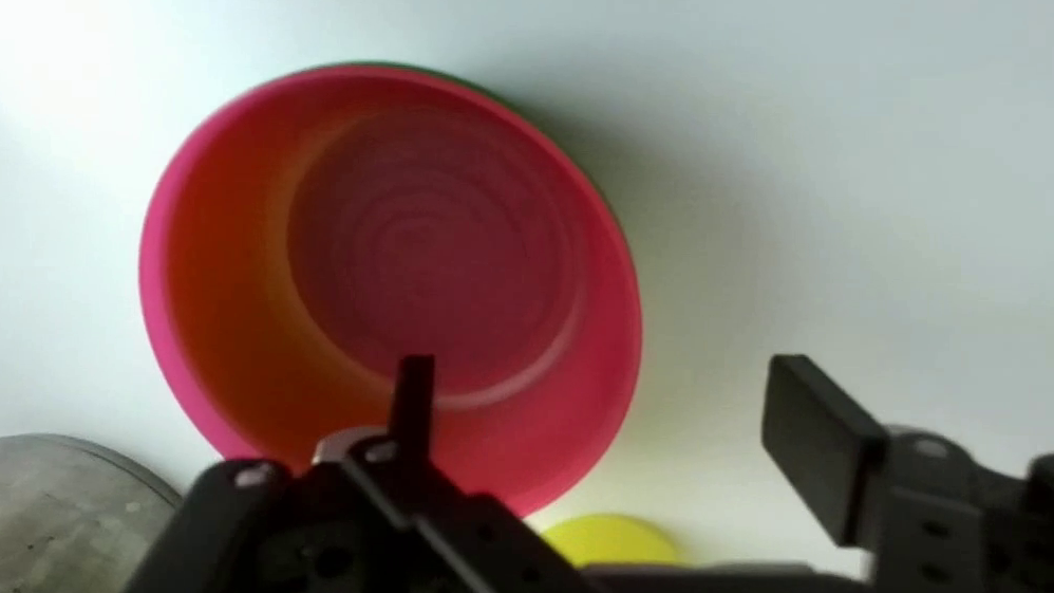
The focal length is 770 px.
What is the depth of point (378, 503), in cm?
10.9
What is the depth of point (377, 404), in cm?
23.8
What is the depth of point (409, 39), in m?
0.203
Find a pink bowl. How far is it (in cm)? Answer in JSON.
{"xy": [376, 224], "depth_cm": 22.5}
